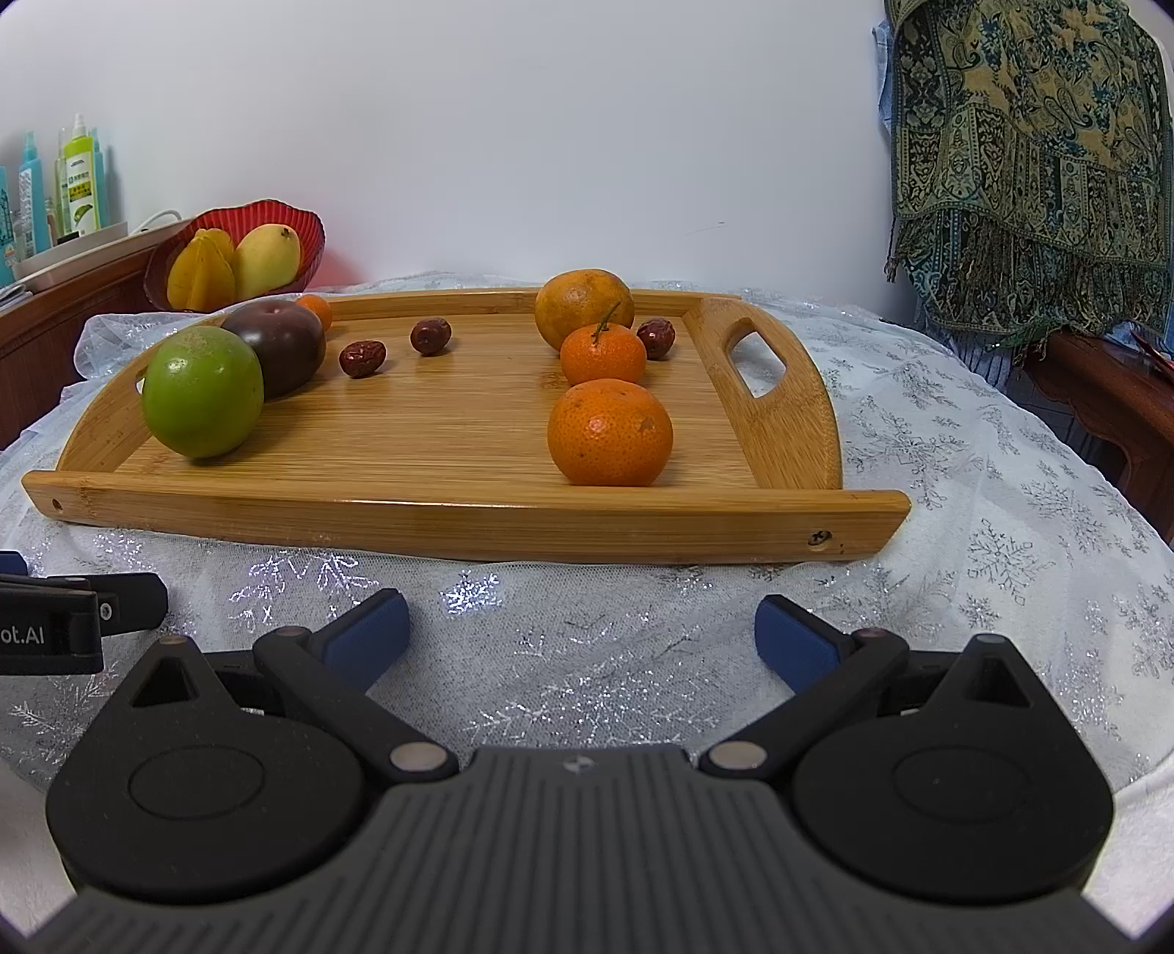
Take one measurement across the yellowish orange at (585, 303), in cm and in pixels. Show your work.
Physical span ≈ 5.2 cm
Edge pixels: (535, 320), (629, 289)
Apparent span = √((629 − 535)² + (320 − 289)²) = 99 px
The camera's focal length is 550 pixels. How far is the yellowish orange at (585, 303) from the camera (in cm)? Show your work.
Distance from the camera = focal length × physical span / apparent span = 550 × 5.2 / 99 = 28.9 cm
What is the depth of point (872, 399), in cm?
28.9
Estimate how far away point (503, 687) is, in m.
0.135
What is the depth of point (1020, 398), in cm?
49.9
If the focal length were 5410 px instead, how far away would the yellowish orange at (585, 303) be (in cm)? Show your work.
Distance from the camera = focal length × physical span / apparent span = 5410 × 5.2 / 99 = 284.2 cm
